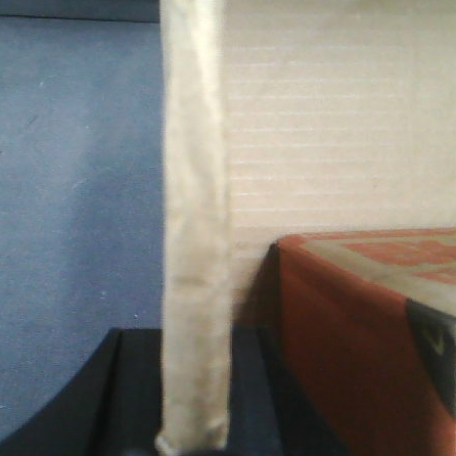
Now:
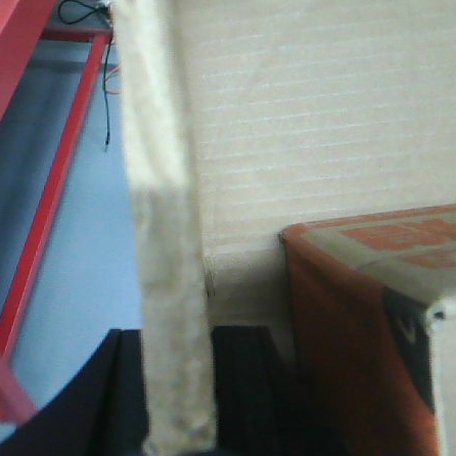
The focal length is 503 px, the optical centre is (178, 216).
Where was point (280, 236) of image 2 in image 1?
[274, 245]
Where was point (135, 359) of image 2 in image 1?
on the gripper
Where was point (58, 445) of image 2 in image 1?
on the gripper
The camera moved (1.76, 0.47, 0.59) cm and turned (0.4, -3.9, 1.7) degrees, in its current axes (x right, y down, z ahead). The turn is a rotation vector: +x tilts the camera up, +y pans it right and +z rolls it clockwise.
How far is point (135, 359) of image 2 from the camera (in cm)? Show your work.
In image 1: it moves with the camera, so can't triangulate
Depth ≈ 9.5 cm
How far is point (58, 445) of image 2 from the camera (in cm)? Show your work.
In image 1: it moves with the camera, so can't triangulate
Depth ≈ 6.8 cm
